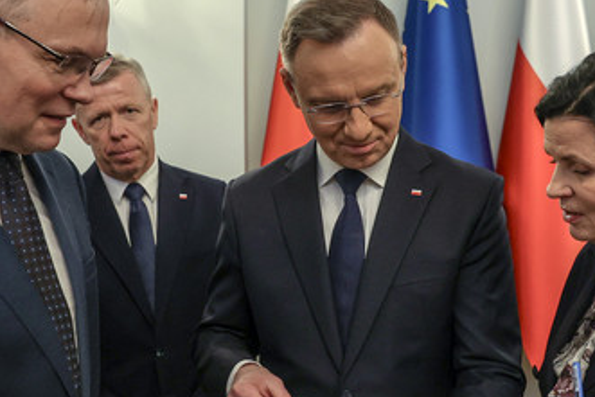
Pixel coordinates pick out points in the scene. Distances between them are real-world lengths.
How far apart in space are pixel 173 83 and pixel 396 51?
269 cm

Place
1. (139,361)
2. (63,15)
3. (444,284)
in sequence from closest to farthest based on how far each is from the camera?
(63,15) < (444,284) < (139,361)

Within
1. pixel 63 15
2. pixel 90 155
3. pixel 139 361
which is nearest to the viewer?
pixel 63 15

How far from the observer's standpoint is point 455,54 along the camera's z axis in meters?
5.08

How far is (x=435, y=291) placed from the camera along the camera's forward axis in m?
2.16

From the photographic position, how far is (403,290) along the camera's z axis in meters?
2.15

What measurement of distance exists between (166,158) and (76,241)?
297 cm

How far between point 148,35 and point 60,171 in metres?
2.91

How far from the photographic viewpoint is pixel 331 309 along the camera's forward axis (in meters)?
2.16

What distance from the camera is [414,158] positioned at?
2.32 meters

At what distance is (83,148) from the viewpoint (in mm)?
4684

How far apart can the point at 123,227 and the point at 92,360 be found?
1509mm

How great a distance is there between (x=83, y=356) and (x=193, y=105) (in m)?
3.19

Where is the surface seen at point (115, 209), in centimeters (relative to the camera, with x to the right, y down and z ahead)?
(-65, 4, 348)

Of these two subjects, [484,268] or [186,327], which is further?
[186,327]

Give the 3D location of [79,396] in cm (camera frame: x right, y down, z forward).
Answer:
(-40, 36, 177)

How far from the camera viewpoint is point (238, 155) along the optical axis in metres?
4.94

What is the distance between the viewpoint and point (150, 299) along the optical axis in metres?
3.39

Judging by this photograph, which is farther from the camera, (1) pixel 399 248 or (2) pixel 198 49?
(2) pixel 198 49

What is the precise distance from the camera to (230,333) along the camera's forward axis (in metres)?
2.35

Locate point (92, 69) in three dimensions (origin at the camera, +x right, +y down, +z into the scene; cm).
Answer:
(-41, -26, 196)

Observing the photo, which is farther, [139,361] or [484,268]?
[139,361]

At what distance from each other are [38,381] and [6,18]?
0.65 metres
